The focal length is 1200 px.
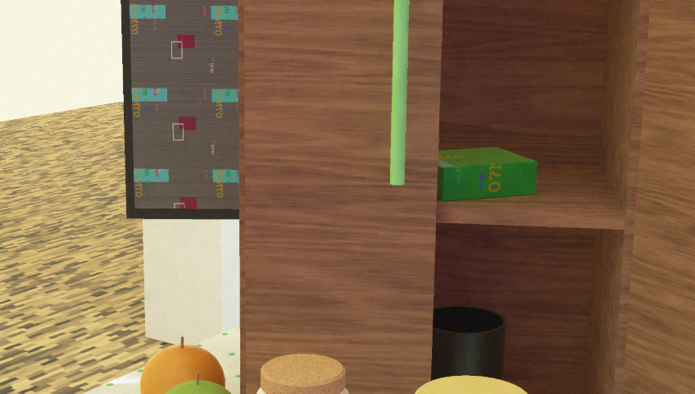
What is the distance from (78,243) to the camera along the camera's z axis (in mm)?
4156

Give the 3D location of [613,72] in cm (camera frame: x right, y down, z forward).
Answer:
(22.7, -10.6, 102.4)

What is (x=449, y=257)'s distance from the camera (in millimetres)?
1138

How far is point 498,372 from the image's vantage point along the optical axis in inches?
41.23

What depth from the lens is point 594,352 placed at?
1087 mm

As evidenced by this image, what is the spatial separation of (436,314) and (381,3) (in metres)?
0.326

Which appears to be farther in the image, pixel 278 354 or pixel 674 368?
pixel 278 354

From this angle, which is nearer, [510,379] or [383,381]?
[383,381]

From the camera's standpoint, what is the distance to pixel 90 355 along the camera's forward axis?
309.7 centimetres

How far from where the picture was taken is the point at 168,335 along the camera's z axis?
10.432ft

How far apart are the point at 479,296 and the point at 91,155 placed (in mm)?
4752

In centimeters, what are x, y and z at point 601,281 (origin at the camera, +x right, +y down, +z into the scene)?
(22.3, 7.4, 105.2)

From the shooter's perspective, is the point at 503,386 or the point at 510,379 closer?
the point at 503,386

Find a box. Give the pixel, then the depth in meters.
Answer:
(483, 174), 0.959 meters

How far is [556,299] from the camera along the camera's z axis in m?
1.138

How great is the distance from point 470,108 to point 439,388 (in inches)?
15.34

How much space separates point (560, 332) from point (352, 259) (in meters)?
0.301

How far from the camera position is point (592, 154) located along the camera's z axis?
1.104 metres
